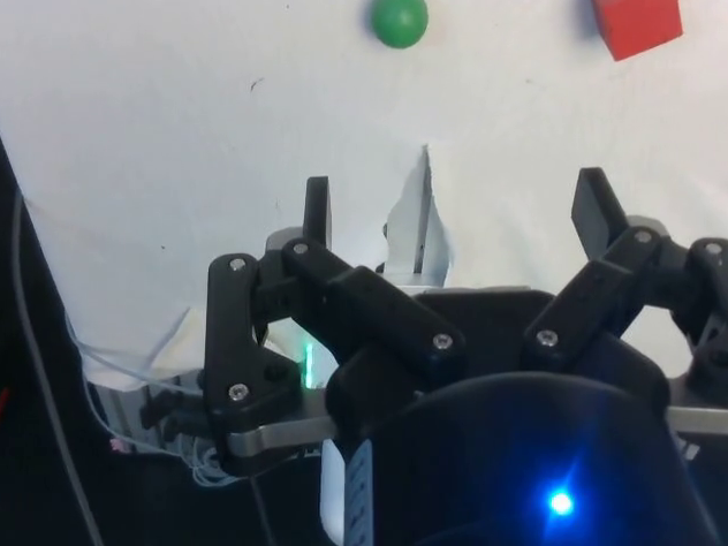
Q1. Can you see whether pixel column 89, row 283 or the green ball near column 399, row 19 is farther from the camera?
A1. pixel column 89, row 283

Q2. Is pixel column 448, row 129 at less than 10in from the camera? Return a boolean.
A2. false

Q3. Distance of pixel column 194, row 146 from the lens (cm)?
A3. ~63.3cm

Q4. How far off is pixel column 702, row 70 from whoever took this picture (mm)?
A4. ~580mm

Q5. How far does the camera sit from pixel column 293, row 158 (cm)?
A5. ~64.0cm

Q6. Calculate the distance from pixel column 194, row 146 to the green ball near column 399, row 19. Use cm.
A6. ~22.7cm

